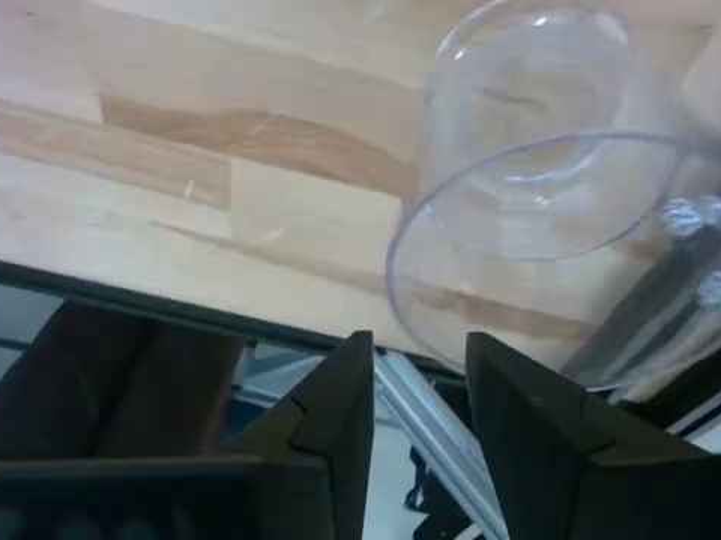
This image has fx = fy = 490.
Relative to the camera, the spot at [430, 384] sits at a depth of 9.9 inches.
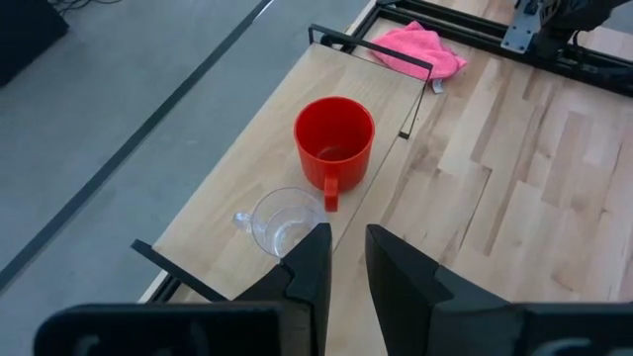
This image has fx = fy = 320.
Relative to the camera, the spot at [336, 325] sits at a depth of 18.6 inches.
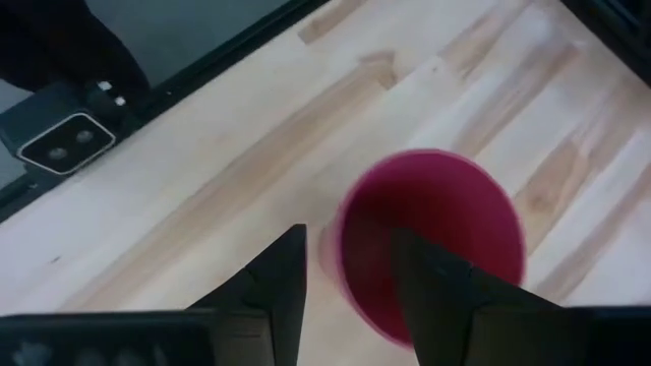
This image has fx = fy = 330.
Relative to the camera, the spot at [90, 160] sits at a depth of 9.3 inches.
